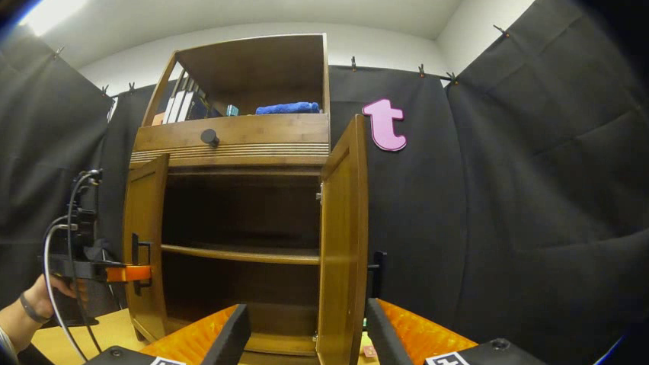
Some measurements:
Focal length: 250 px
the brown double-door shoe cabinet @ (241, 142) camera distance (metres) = 0.564
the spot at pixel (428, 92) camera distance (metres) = 1.128
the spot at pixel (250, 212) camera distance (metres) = 0.833
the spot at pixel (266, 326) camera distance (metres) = 0.666
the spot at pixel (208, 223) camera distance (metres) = 0.824
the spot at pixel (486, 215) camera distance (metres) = 0.884
